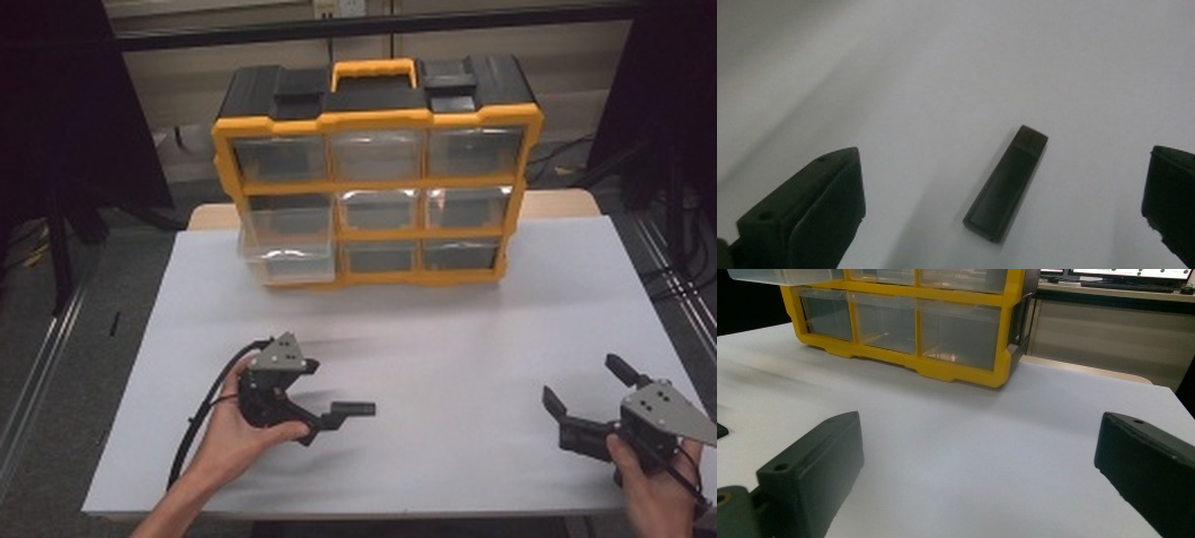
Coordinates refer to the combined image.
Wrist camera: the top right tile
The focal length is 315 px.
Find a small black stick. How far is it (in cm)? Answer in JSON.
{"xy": [1008, 184], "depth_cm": 14.9}
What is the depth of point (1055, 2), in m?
0.25
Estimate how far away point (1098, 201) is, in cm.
15.9
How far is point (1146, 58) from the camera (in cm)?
22.4
